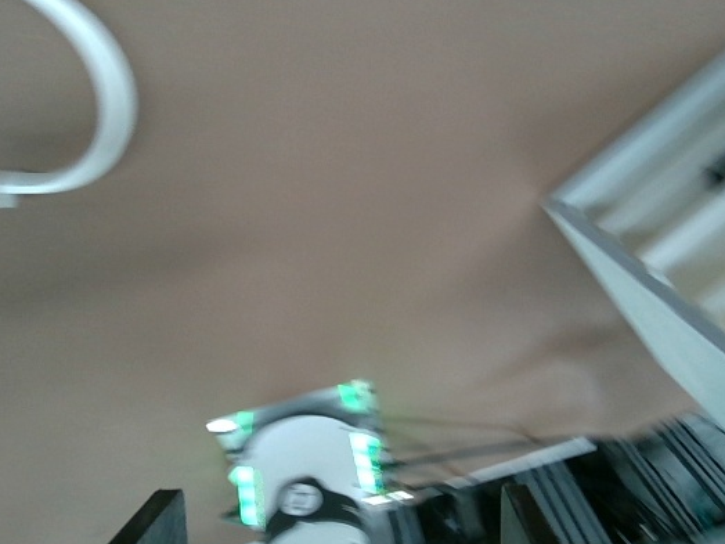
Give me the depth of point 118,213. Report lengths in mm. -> about 491 millimetres
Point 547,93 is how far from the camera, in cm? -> about 51.2 centimetres
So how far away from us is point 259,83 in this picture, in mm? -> about 458 millimetres
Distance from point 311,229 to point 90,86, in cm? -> about 22.0 centimetres
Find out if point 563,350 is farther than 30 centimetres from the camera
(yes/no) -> yes
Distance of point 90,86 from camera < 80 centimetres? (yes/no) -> yes
